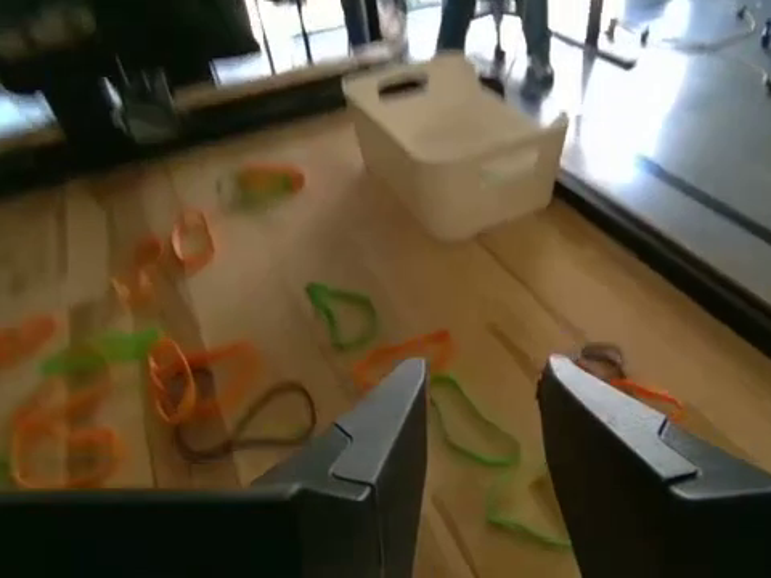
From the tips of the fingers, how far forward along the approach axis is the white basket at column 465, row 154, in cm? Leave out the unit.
29.2
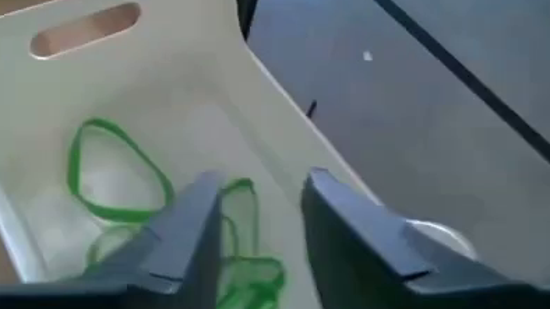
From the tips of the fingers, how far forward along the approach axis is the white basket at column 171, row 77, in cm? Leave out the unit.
16.2
